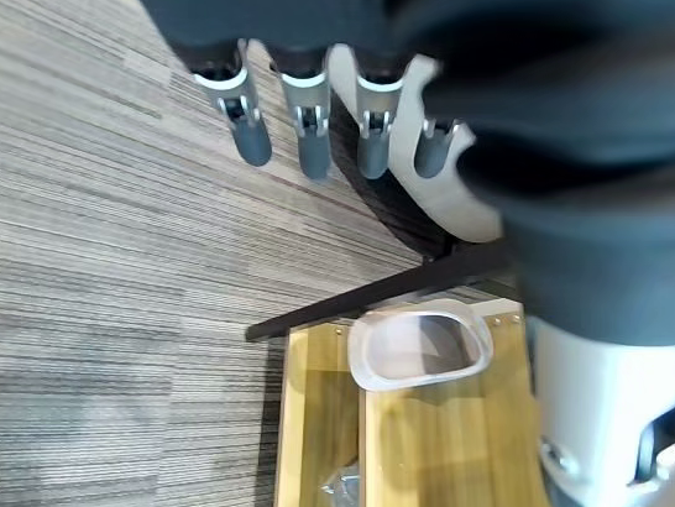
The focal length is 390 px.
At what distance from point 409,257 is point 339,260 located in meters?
0.214

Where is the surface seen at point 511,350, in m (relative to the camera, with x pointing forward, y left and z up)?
(0.511, -0.236, -0.133)

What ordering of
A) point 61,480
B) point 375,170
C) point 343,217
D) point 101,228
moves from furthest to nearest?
point 343,217 > point 101,228 > point 61,480 > point 375,170

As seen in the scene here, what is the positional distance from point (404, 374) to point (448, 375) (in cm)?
5.6

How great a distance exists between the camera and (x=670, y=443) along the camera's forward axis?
81 millimetres

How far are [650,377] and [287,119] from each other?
816 mm

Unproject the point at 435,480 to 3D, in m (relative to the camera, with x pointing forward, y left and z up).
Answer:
(0.400, -0.106, -0.247)

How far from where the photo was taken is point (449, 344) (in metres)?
0.434

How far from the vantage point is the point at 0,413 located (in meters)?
0.416

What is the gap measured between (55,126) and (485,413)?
69.1 centimetres

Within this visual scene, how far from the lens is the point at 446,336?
0.434 metres

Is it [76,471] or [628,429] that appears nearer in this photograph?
[628,429]

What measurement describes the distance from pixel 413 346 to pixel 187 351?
0.334 meters

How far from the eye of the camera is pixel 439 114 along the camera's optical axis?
7.1 centimetres

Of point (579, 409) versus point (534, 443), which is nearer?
point (579, 409)

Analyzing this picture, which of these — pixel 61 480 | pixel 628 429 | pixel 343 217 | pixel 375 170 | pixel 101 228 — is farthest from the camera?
pixel 343 217

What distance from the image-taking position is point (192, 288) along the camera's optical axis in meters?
0.580

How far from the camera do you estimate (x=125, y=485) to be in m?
0.457

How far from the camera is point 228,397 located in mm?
557

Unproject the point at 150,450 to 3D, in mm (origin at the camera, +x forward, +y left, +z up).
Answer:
(483, 240, -254)

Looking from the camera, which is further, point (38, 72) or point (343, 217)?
point (343, 217)

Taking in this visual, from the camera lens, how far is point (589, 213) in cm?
5.5

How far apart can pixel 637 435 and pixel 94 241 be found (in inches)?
23.46
